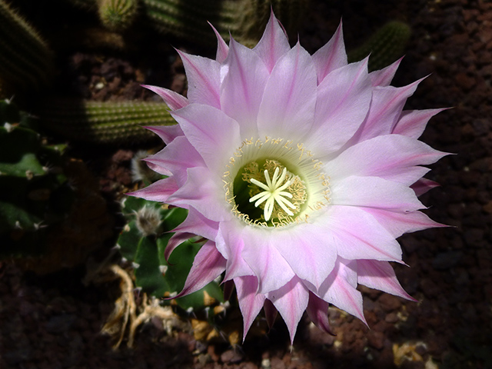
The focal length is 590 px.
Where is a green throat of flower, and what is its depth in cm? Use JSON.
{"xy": [274, 183], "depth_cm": 21.9}
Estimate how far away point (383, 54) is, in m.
0.283
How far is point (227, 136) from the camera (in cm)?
18.9
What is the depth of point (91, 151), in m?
0.293
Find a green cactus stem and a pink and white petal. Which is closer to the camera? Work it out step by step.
Green cactus stem: pixel (103, 119), depth: about 27.3 cm
Pink and white petal: pixel (384, 159), depth: about 19.0 cm
Comparison: 19.0 < 27.3
Closer to the camera: pink and white petal
